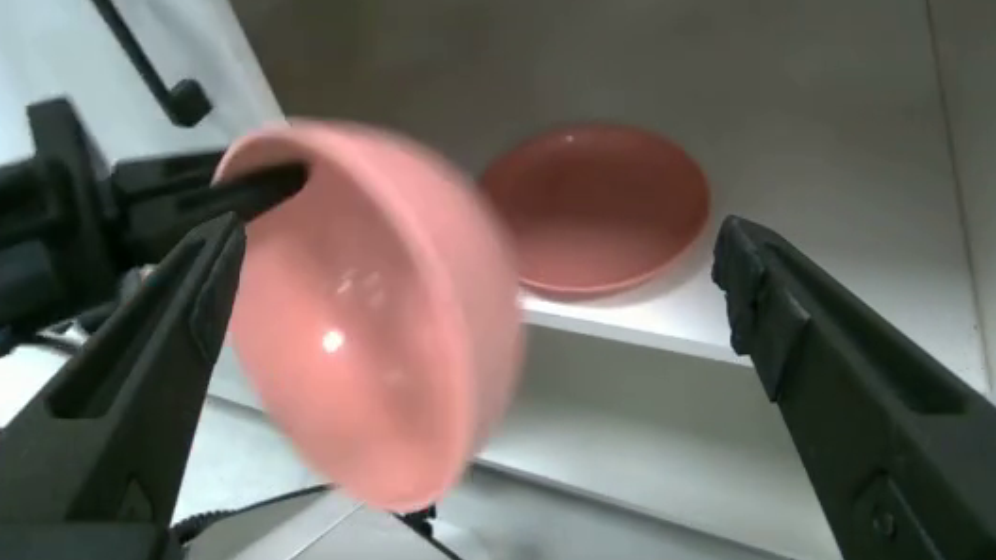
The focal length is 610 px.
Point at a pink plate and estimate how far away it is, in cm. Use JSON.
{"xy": [597, 191], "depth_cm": 41.7}
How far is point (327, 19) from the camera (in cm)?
70.2
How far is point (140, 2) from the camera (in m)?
0.29
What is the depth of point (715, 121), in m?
0.45
